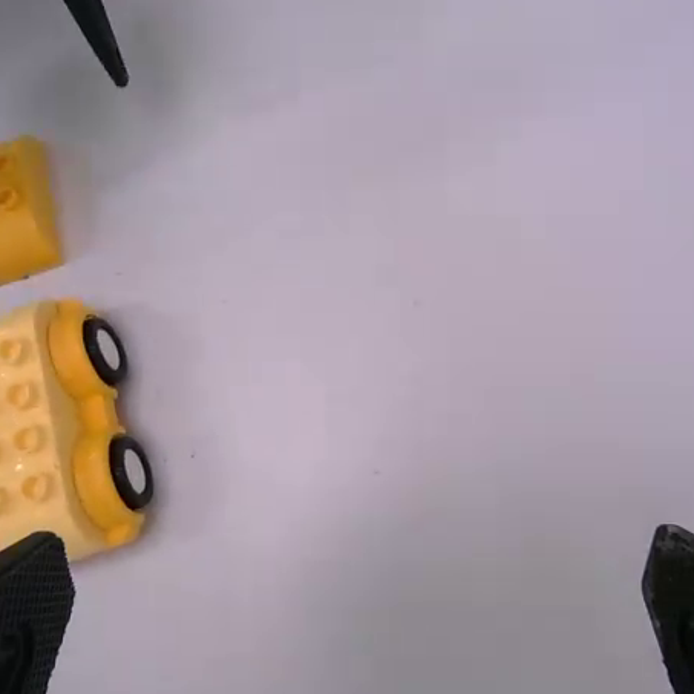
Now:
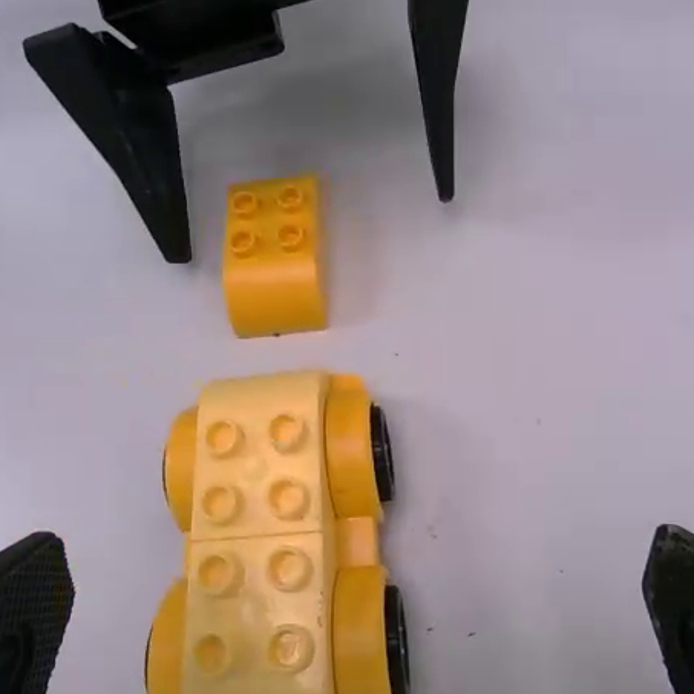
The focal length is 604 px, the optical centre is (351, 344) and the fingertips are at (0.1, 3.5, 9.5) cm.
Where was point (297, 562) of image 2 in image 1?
[35, 434]
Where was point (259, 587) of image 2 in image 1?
[11, 455]
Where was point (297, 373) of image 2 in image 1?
[23, 307]
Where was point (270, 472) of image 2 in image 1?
[6, 381]
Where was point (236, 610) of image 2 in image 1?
out of view
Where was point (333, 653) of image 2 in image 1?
[74, 485]
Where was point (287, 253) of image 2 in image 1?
[7, 212]
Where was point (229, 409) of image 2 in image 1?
out of view
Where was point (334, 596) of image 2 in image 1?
[74, 450]
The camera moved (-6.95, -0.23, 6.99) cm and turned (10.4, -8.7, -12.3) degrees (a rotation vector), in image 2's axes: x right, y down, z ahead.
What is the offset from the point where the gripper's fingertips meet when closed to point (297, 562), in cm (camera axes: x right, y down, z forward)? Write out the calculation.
In image 1: (35, 434)
Lens distortion: small
Corrected for the turn = (35, 434) rotated by (-10.4, 8.7, 12.3) degrees = (113, 481)
Shift in x = 113 − 297 = -184 px
Pixels from centre = 113 − 351 = -238 px
Depth = (focal length × move right − pixels from centre × move ahead) / shift = (604 × (-6.95) − (-238) × 6.99) / (-184) = (-4197.8 − (-1663.62)) / (-184) = -2534.18 / (-184) = 13.8 cm
Right of the camera = (x − centre x) × depth / focal length = (297 − 351) × 13.8 / 604 = -1.2 cm
Down from the camera = (y − centre y) × depth / focal length = (562 − 344) × 13.8 / 604 = 5.0 cm
Offset = (right, down, depth) − fingertips = (-1.2, 5.0, 13.8) − (0.1, 3.5, 9.5) = (-1.3, 1.5, 4.3) cm
Between the fingers? no
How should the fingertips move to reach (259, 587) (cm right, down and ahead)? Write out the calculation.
In image 1: (11, 455)
Lens distortion: small
Corrected for the turn = (11, 455) rotated by (-10.4, 8.7, 12.3) degrees = (86, 495)
Shift in x = 86 − 259 = -173 px
Pixels from centre = 86 − 351 = -265 px
Depth = (focal length × move right − pixels from centre × move ahead) / shift = (604 × (-6.95) − (-265) × 6.99) / (-173) = (-4197.8 − (-1852.35)) / (-173) = -2345.45 / (-173) = 13.6 cm
Right of the camera = (x − centre x) × depth / focal length = (259 − 351) × 13.6 / 604 = -2.1 cm
Down from the camera = (y − centre y) × depth / focal length = (587 − 344) × 13.6 / 604 = 5.5 cm
Offset = (right, down, depth) − fingertips = (-2.1, 5.5, 13.6) − (0.1, 3.5, 9.5) = (-2.2, 2.0, 4.1) cm
Between the fingers? no
